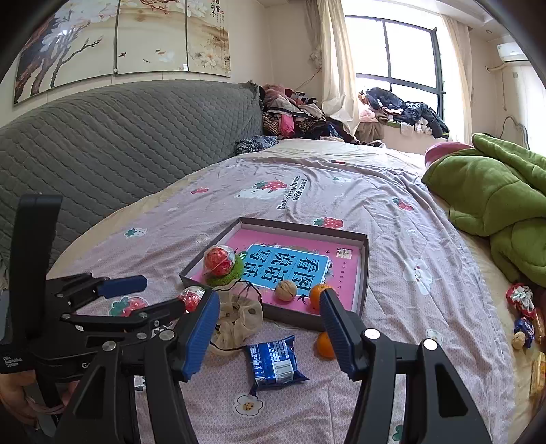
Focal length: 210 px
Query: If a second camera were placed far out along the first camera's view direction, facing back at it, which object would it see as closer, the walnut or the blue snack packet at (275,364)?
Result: The walnut
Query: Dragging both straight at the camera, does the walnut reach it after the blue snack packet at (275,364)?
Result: Yes
